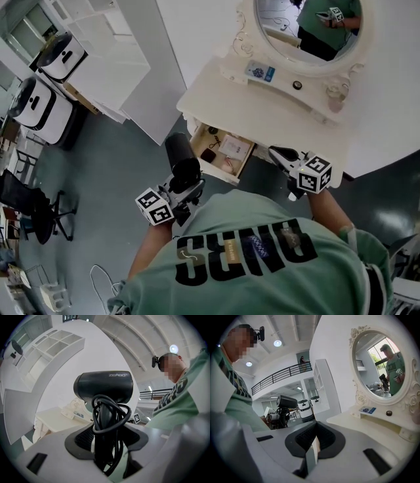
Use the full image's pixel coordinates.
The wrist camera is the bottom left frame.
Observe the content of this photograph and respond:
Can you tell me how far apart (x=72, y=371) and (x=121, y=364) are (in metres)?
1.11

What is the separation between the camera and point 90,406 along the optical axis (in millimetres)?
764

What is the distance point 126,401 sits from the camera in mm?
110

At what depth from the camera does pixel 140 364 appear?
10.818ft

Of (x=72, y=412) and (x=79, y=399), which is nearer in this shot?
(x=72, y=412)

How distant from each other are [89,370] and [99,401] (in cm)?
86.1

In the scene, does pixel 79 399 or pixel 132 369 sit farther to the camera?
pixel 132 369

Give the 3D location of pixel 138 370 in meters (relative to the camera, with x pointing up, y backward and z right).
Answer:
(2.726, -3.892, 3.152)

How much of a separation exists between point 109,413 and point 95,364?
3.266 ft

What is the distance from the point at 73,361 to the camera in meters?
0.65

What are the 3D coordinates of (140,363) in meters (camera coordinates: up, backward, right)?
(3.108, -3.208, 3.034)

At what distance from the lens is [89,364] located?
2.517ft

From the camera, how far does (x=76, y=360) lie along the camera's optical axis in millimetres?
675

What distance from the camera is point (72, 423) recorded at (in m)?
0.49

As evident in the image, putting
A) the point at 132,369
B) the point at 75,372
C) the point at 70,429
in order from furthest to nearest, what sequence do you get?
1. the point at 132,369
2. the point at 75,372
3. the point at 70,429

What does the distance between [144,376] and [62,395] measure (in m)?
5.72

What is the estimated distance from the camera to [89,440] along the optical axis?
0.08 m
